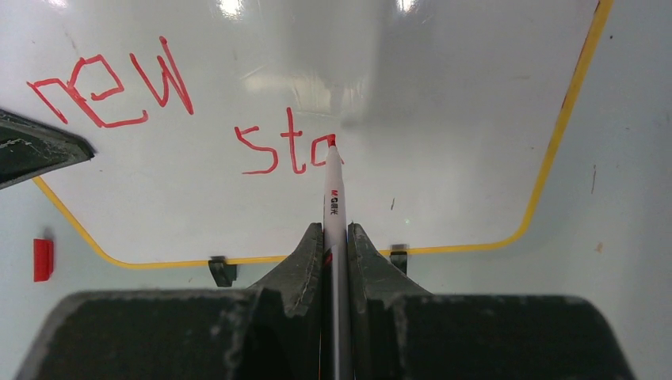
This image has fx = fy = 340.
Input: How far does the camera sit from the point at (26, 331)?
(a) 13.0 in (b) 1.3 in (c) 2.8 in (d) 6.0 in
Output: a
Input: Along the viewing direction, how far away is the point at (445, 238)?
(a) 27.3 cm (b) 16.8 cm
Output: a
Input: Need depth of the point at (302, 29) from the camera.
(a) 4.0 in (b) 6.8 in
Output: b
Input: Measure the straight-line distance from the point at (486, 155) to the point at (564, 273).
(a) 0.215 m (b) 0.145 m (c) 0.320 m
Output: b
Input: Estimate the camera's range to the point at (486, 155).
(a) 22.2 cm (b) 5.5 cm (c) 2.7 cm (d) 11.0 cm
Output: a
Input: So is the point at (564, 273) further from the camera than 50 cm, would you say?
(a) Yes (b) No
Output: b
